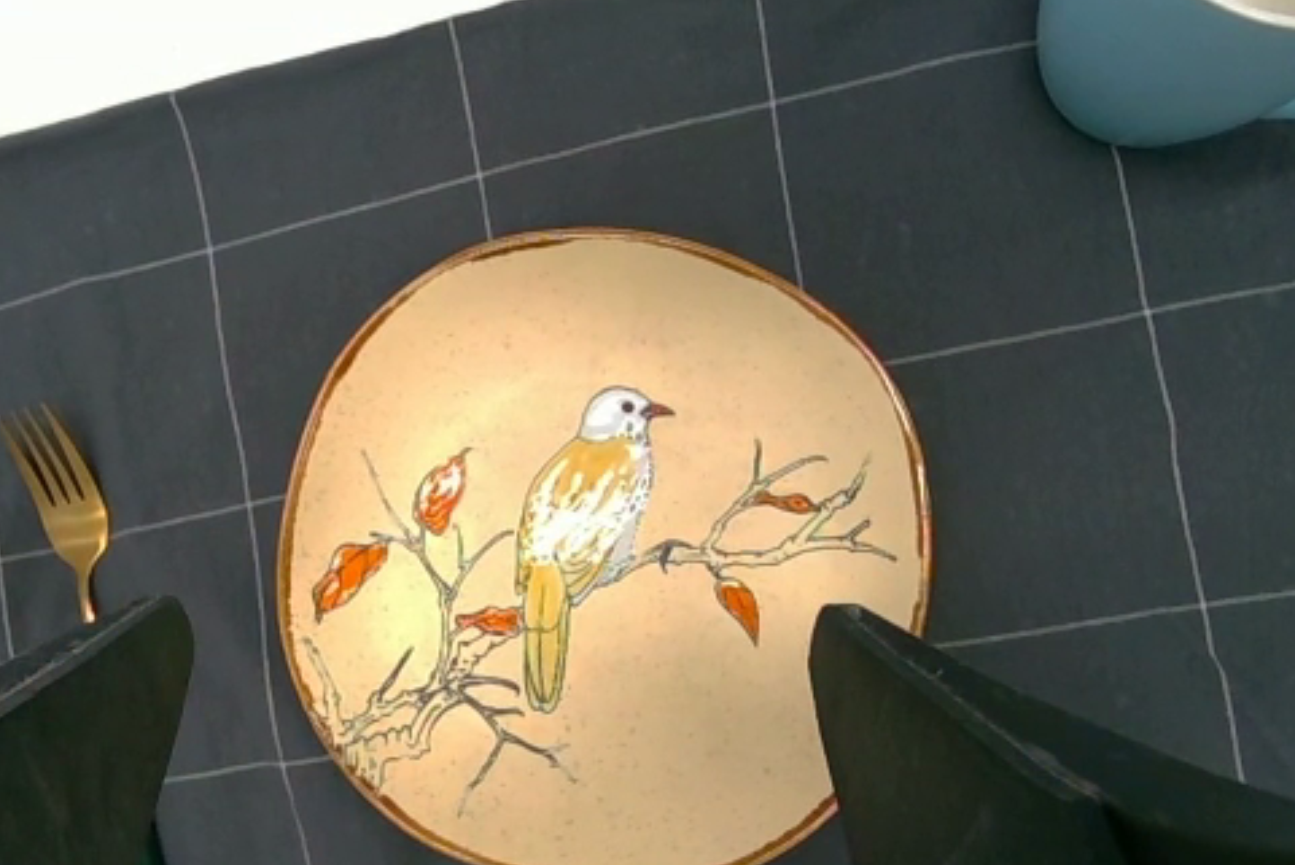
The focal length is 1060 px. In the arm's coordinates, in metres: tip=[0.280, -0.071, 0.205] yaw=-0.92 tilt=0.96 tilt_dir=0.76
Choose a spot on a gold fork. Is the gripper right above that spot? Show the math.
Gold fork: pixel (68, 513)
Spot straight below the gripper: (613, 597)
Offset right in the picture ≈ -0.191 m
Offset up in the picture ≈ 0.027 m
Picture right, in the arm's axes = (cos(yaw), sin(yaw)) = (cos(-0.92), sin(-0.92)) = (0.606, -0.796)
Picture up, in the arm's axes = (-sin(yaw), cos(yaw)) = (0.796, 0.606)
Move = offset right * picture right + offset up * picture up = -0.191 * (0.606, -0.796) + 0.027 * (0.796, 0.606) = (-0.094, 0.168) m
New position = tip + move = (0.280, -0.071) + (-0.094, 0.168) = (0.186, 0.097) m
Distance to move = sqrt((-0.094)^2 + 0.168^2) = 0.193 m
Lined up (within 0.02 m)? 0.193 >= 0.02, so no
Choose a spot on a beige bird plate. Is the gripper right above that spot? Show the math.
Beige bird plate: pixel (604, 556)
Spot straight below the gripper: (613, 597)
Offset right in the picture ≈ -0.003 m
Offset up in the picture ≈ 0.012 m
Picture right, in the arm's axes = (cos(yaw), sin(yaw)) = (cos(-0.92), sin(-0.92)) = (0.606, -0.796)
Picture up, in the arm's axes = (-sin(yaw), cos(yaw)) = (0.796, 0.606)
Move = offset right * picture right + offset up * picture up = -0.003 * (0.606, -0.796) + 0.012 * (0.796, 0.606) = (0.008, 0.010) m
New position = tip + move = (0.280, -0.071) + (0.008, 0.010) = (0.288, -0.061) m
Distance to move = sqrt(0.008^2 + 0.010^2) = 0.013 m
Lined up (within 0.02 m)? 0.013 < 0.02, so yes
